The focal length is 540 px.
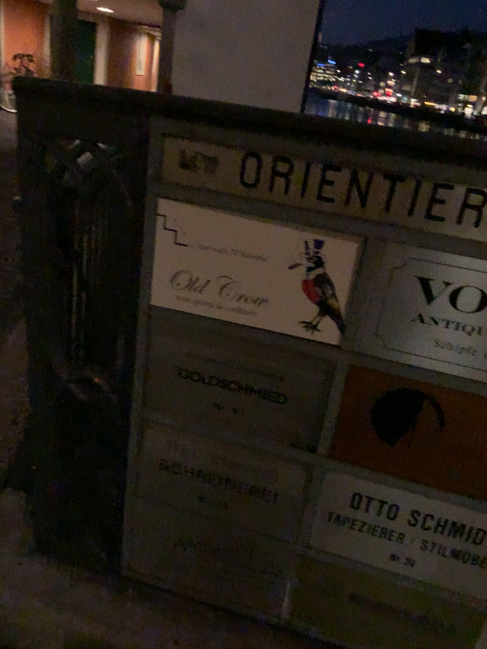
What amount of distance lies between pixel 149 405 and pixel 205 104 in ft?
1.75

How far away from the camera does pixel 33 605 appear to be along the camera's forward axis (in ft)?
3.74

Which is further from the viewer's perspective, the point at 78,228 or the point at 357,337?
the point at 78,228

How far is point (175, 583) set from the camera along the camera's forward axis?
44.6 inches

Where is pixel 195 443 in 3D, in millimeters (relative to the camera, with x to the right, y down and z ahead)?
(-87, 233, 992)

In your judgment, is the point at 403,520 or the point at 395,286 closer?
the point at 395,286

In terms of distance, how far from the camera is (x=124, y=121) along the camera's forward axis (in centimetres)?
83

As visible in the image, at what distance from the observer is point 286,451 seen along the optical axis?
3.10 ft

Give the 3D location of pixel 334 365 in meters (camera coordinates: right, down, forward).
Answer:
(0.15, 0.08, 0.86)

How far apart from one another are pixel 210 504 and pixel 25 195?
0.66 metres

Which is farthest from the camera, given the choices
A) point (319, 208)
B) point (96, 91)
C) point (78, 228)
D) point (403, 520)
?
point (78, 228)

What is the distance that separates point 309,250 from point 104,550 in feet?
3.52

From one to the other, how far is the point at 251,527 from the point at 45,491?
0.52m

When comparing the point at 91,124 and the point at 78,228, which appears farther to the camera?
the point at 78,228

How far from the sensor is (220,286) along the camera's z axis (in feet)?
2.83

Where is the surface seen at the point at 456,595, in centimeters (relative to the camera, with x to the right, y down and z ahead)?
(38, 49, 95)

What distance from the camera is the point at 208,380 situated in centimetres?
94

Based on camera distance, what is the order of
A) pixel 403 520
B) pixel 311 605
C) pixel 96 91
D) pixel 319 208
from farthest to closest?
pixel 311 605
pixel 403 520
pixel 96 91
pixel 319 208

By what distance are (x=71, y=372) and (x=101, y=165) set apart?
424 millimetres

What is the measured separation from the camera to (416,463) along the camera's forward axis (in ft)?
2.87

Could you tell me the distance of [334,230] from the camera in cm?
79

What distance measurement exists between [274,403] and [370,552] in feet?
1.07

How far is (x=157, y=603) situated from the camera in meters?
1.15
